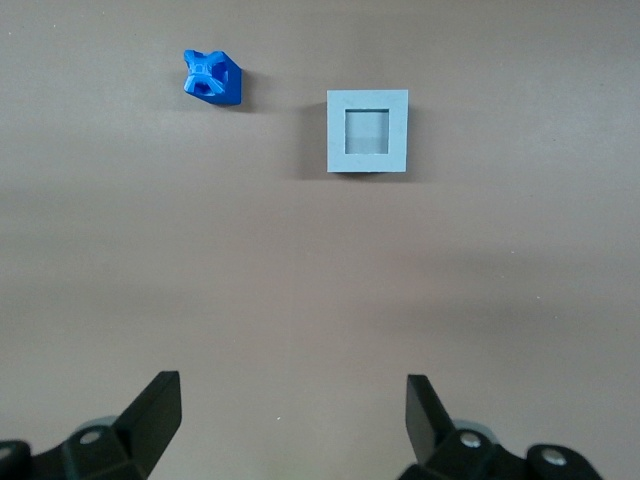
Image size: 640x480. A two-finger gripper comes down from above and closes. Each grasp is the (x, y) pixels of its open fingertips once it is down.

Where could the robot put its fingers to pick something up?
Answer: [[186, 102], [233, 49]]

